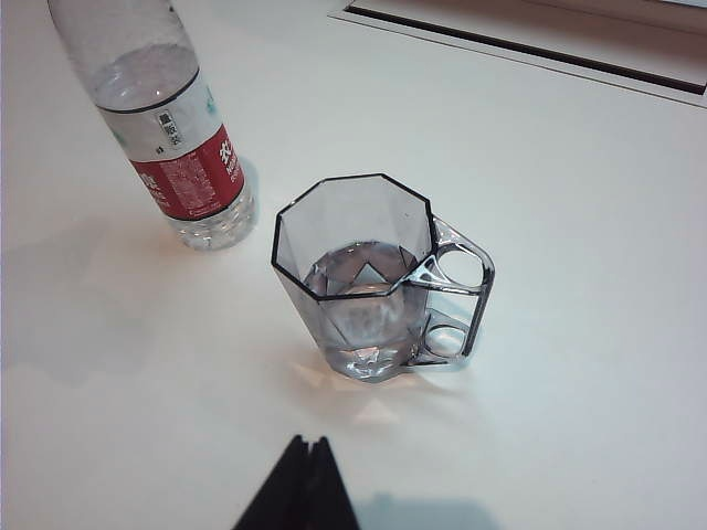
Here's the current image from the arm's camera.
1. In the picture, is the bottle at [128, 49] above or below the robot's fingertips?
above
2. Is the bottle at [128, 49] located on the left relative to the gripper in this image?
yes
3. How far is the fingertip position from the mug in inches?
8.0 inches
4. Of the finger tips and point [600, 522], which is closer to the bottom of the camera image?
point [600, 522]
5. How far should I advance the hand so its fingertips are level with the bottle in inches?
8.3 inches
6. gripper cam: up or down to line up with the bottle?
up
